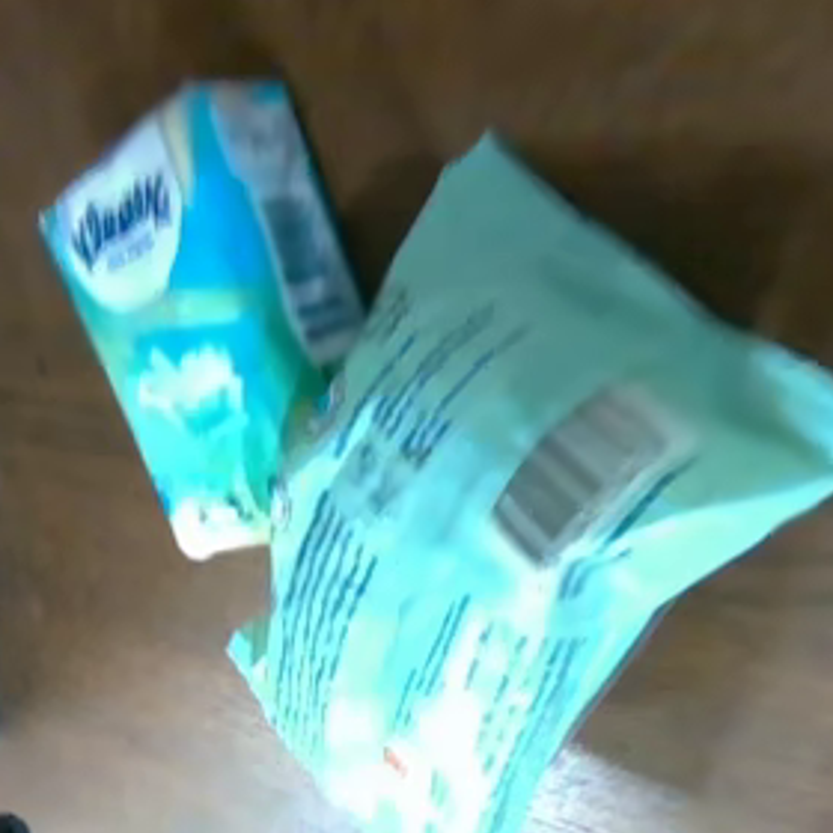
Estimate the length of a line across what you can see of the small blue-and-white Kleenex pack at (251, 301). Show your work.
True span ~ 5.0 cm
Endpoints: (106, 365), (343, 262)
Span in the image = sqrt((343 - 106)**2 + (365 - 262)**2) = 258 px
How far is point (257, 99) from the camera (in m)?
0.168
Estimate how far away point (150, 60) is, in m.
0.196
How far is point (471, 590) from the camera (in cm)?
13.1
